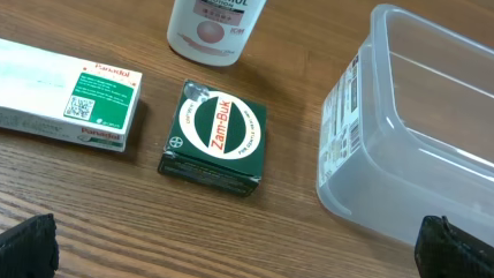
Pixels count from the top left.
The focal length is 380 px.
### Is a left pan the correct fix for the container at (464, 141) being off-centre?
No.

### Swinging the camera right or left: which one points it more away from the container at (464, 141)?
Left.

